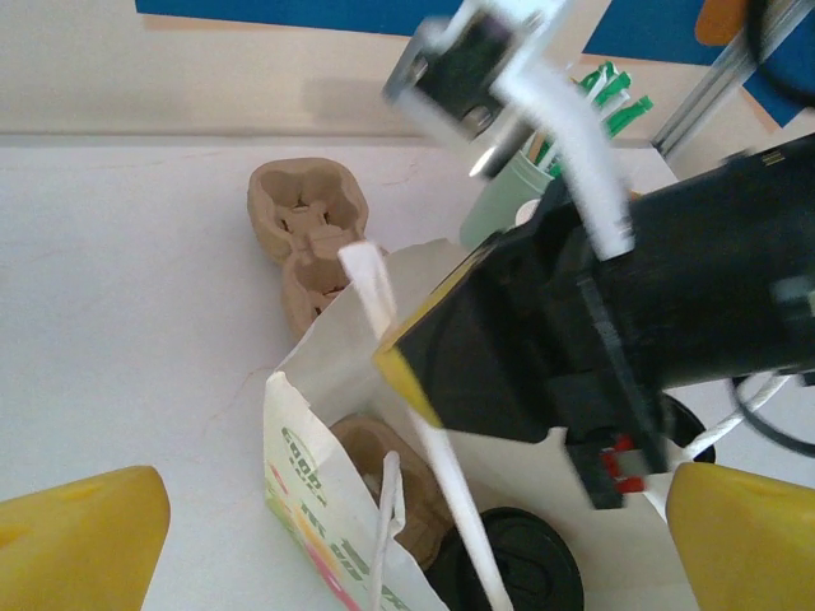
- fingertip distance (the bag at pixel (321, 362)) (metres): 0.151
